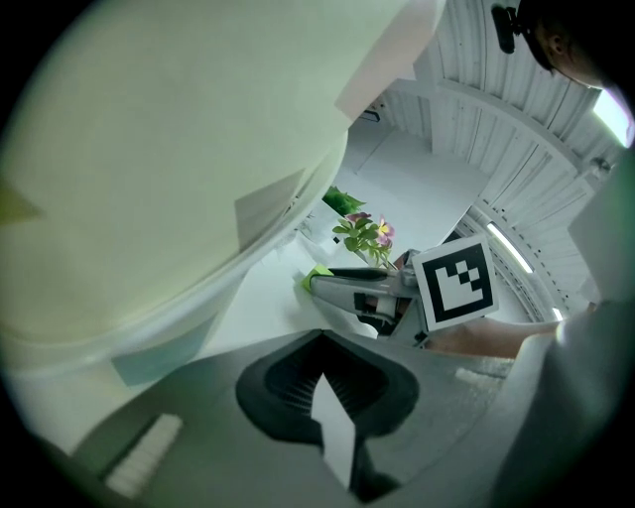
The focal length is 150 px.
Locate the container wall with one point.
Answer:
(149, 159)

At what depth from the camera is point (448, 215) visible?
5.719ft

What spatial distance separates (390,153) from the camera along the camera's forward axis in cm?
214.5

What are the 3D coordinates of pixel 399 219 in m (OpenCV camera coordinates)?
(1.243, -0.565, 2.112)

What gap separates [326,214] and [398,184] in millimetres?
2427

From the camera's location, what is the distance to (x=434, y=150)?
5.684 feet

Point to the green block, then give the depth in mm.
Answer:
(307, 284), 199 mm

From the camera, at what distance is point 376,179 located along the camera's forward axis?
90.01 inches

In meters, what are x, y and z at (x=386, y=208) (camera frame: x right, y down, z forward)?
(1.083, -0.760, 2.213)

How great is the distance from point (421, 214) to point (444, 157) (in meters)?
1.100

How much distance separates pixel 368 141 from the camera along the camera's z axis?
2.319 metres

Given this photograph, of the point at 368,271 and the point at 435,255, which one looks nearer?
the point at 435,255

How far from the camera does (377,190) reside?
228.2cm

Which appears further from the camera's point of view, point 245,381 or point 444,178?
point 444,178

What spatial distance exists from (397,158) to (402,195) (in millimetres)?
708

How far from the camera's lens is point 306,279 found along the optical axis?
0.200 meters

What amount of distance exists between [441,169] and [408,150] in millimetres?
631

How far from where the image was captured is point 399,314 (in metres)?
0.129

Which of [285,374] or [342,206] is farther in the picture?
[342,206]
